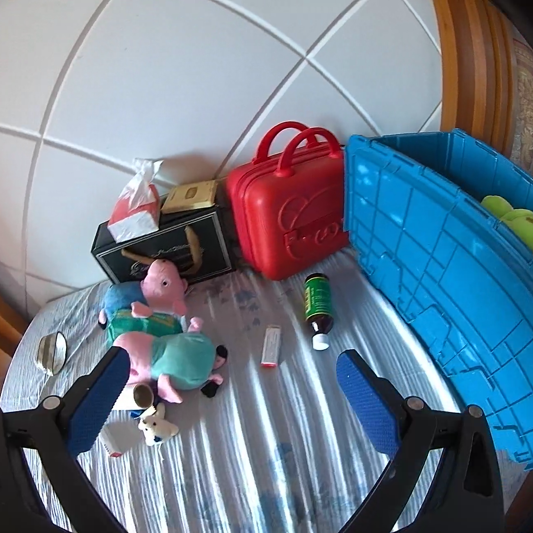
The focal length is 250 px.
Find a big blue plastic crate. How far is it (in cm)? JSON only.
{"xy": [435, 256], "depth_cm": 23.8}
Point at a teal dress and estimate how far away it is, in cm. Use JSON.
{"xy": [186, 356], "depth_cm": 37.9}
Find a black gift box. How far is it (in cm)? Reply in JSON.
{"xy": [168, 243], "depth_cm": 49.2}
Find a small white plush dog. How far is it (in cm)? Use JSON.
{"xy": [157, 430], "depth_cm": 34.1}
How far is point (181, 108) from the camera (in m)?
0.42
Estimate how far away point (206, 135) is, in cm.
47.6
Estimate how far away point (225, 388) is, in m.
0.41
